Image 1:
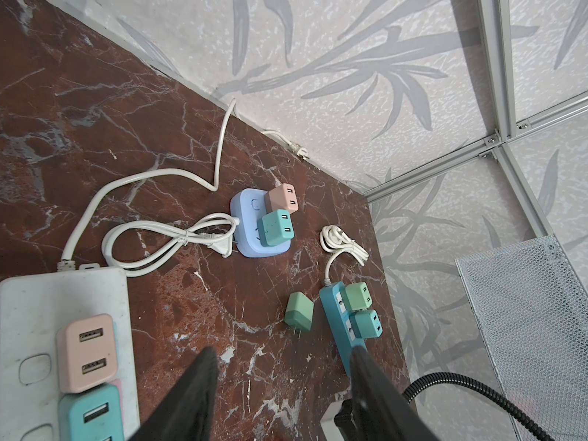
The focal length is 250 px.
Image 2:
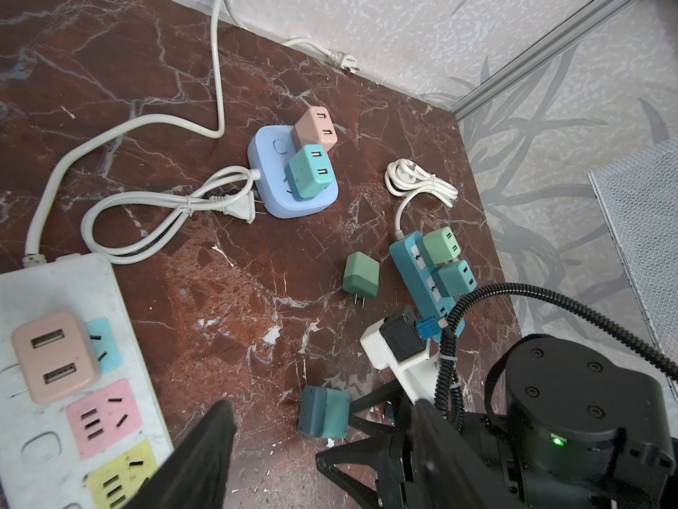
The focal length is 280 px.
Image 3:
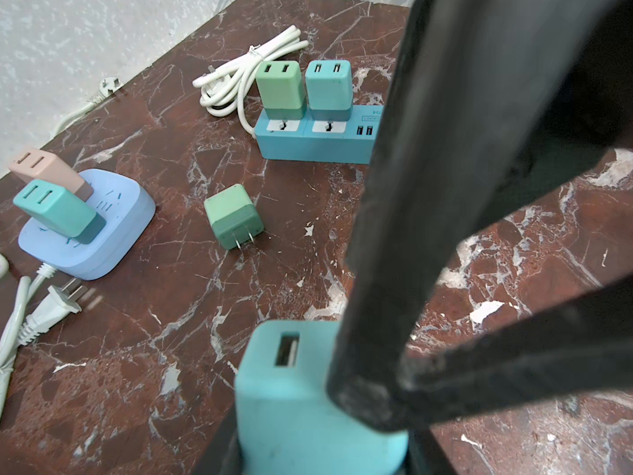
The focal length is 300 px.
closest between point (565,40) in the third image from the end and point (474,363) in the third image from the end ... point (565,40) in the third image from the end
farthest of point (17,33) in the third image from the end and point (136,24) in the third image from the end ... point (136,24) in the third image from the end
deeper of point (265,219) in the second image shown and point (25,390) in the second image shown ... point (265,219) in the second image shown
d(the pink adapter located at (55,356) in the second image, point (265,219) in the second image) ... 8.3in
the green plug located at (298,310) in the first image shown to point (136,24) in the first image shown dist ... 17.8in
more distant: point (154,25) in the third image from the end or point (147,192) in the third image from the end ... point (154,25) in the third image from the end
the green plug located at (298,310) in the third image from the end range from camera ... 15.2in
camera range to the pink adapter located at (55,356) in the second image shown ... 5.5in
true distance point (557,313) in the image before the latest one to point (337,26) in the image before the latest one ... 26.5in
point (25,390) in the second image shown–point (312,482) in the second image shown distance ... 9.5in
